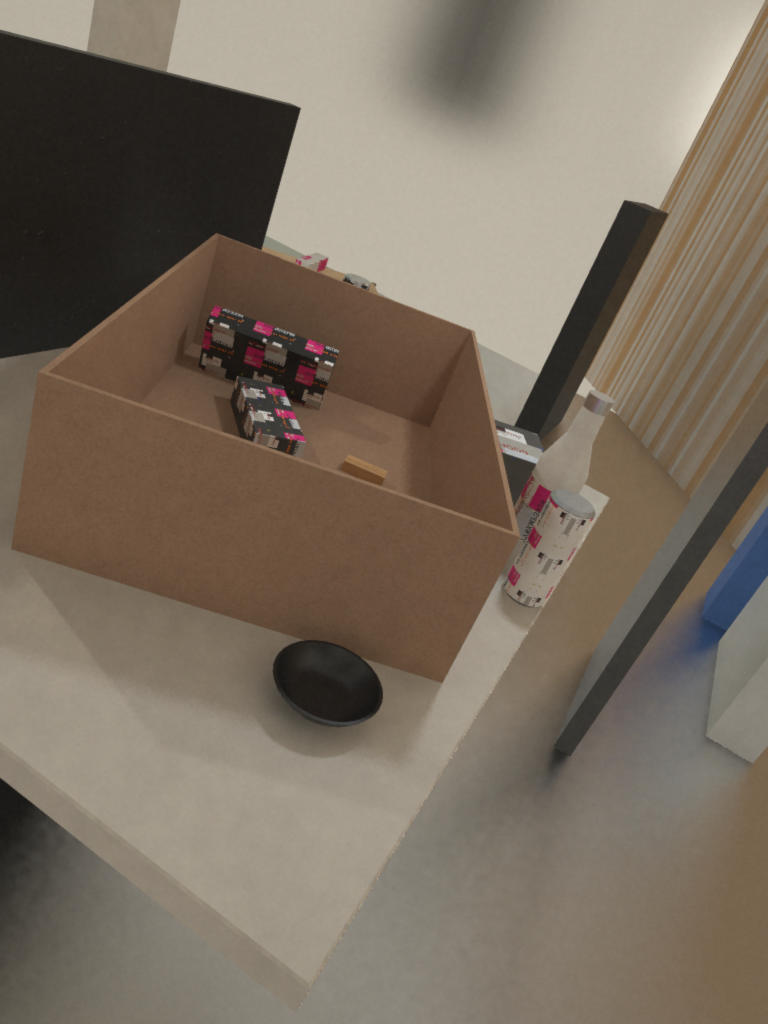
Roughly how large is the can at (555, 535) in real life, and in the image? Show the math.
True size: about 14.0 cm
Edge pixels: (517, 602), (578, 495)
Size in pixels = sqrt((578 - 517)^2 + (602 - 495)^2) = 123 px
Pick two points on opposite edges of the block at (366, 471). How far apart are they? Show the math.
True size: about 5.5 cm
Edge pixels: (344, 462), (384, 479)
Size in pixels = sqrt((384 - 344)^2 + (479 - 462)^2) = 43 px
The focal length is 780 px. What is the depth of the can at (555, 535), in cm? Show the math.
Depth = focal length * true size / size in pixels = 780 * 14.0 / 123 = 88.8 cm
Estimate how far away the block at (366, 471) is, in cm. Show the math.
Depth = focal length * true size / size in pixels = 780 * 5.5 / 43 = 99.8 cm
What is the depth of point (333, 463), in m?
1.019
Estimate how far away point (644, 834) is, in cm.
200.6
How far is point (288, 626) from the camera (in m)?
0.702
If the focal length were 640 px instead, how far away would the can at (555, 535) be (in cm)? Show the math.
Depth = focal length * true size / size in pixels = 640 * 14.0 / 123 = 72.8 cm
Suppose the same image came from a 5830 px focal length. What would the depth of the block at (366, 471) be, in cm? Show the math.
Depth = focal length * true size / size in pixels = 5830 * 5.5 / 43 = 745.7 cm
